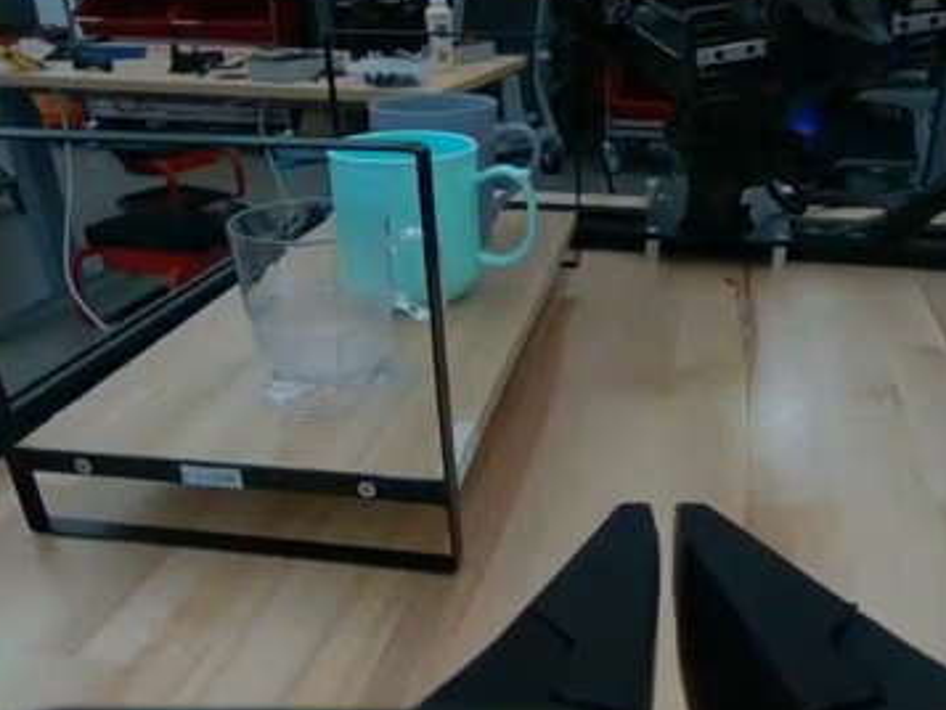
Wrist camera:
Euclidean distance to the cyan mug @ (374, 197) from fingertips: 40.7 cm
